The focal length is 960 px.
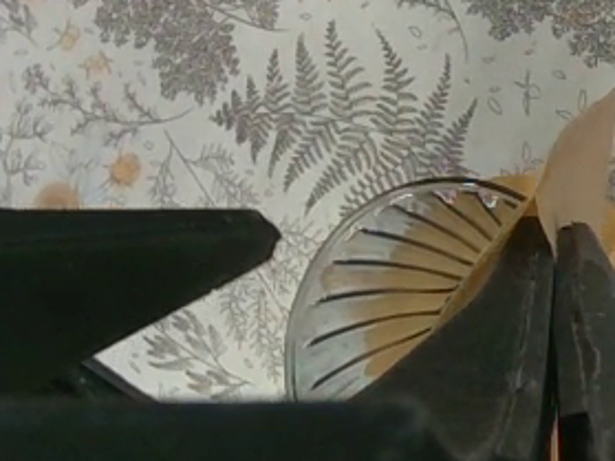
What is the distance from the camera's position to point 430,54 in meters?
0.473

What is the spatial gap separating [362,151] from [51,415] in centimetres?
46.0

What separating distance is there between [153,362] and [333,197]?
0.459ft

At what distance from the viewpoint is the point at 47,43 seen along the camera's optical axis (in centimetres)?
62.0

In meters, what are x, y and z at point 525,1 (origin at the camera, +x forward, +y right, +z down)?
(0.445, 0.103, -0.110)

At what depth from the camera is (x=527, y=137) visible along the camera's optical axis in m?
0.443

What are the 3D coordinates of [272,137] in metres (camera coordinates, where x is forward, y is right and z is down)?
(0.525, -0.017, -0.050)

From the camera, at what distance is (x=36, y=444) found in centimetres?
3.8

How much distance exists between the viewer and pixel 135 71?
0.580 metres

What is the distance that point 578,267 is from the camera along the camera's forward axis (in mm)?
115

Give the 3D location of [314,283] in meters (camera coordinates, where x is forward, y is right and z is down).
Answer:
(0.314, 0.004, 0.016)

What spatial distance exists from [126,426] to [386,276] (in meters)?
0.280

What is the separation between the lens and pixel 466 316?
0.336 feet

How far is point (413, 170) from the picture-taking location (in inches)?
18.77

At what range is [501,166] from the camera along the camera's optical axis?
1.477 ft
